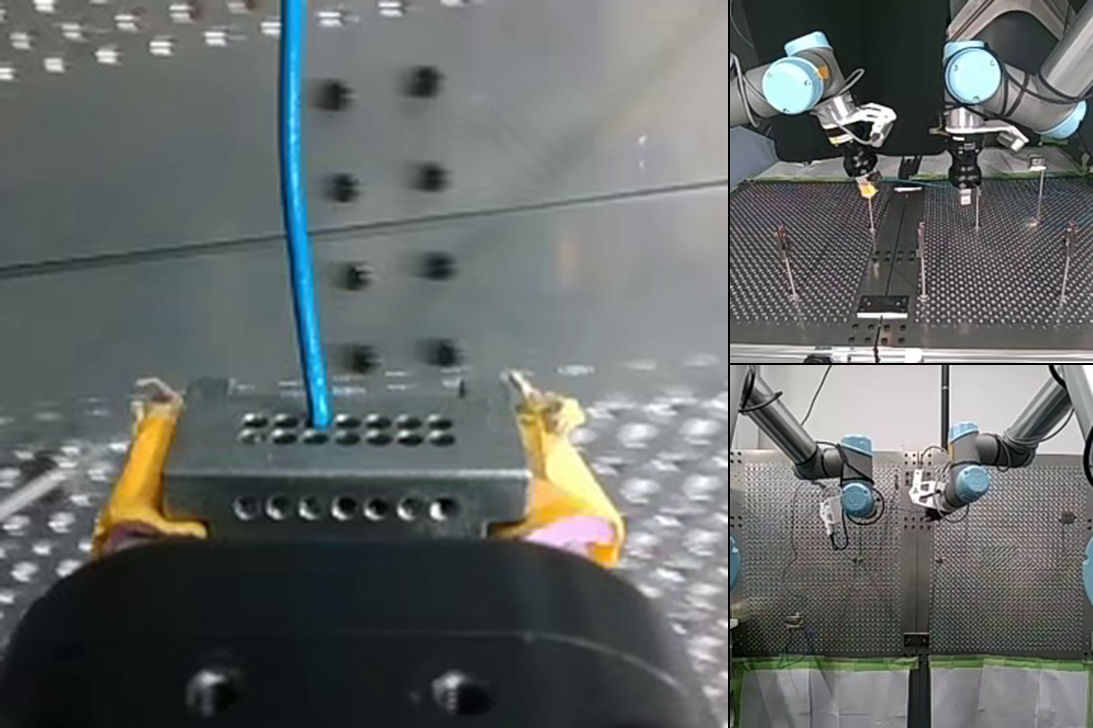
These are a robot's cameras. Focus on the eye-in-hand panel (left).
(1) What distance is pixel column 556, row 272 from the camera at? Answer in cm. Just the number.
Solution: 33.0
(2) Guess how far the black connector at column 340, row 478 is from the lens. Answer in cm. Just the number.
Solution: 11.0
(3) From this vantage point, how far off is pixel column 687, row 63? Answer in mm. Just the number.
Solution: 309
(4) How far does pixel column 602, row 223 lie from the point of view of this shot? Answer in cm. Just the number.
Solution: 32.4
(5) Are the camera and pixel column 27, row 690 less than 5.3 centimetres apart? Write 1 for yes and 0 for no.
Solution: 0
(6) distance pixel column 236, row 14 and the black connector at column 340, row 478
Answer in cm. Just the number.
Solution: 25.8
